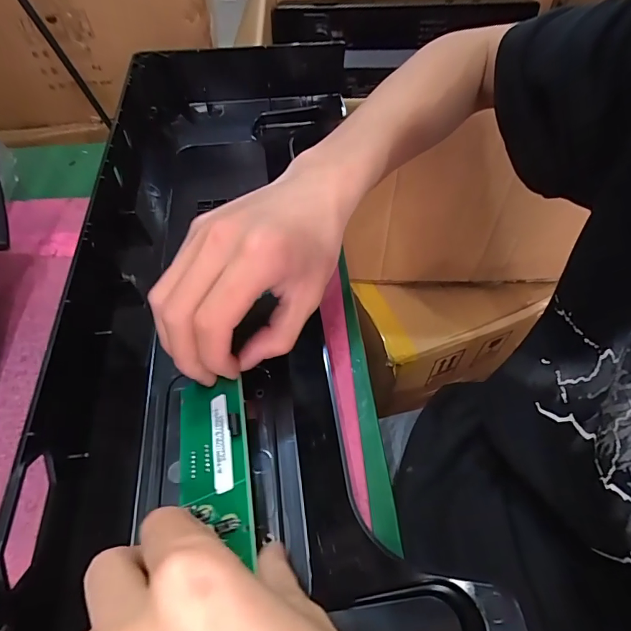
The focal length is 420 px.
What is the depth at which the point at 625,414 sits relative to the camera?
23.8 cm

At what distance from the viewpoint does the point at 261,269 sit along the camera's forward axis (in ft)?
0.66

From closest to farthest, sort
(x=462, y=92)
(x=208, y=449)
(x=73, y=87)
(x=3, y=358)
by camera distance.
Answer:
(x=208, y=449)
(x=3, y=358)
(x=462, y=92)
(x=73, y=87)

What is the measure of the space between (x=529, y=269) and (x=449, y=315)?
0.13 meters

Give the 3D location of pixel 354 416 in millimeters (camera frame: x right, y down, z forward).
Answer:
(23, 61, 256)

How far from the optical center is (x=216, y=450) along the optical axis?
21.7 cm

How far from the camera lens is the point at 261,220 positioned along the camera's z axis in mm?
215

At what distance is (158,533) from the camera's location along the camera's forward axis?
0.14m

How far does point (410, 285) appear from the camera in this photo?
0.66 metres

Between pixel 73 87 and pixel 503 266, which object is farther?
pixel 73 87

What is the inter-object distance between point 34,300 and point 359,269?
412 millimetres

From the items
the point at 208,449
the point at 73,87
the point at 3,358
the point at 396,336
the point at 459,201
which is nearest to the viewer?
the point at 208,449

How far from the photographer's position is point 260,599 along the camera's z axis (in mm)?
119

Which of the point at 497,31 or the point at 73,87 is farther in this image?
the point at 73,87

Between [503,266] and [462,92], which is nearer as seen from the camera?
[462,92]

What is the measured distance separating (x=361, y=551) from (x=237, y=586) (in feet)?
0.33

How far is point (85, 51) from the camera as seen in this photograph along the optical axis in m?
0.82

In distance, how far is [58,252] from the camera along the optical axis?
33.6 centimetres

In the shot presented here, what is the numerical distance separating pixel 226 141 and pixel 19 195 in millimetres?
210

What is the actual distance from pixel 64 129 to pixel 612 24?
1.03 m

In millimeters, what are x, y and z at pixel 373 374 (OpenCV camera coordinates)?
(87, 89, 641)

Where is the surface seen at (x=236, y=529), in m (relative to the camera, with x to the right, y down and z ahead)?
(-0.035, 0.094, 0.187)
